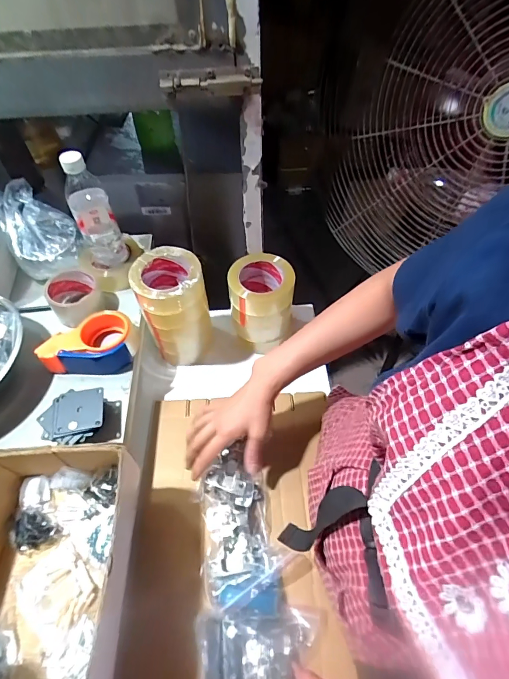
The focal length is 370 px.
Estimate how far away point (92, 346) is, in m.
0.583
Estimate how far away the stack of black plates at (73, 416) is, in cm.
53.7
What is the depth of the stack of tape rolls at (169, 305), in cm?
65.5
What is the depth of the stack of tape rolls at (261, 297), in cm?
68.4
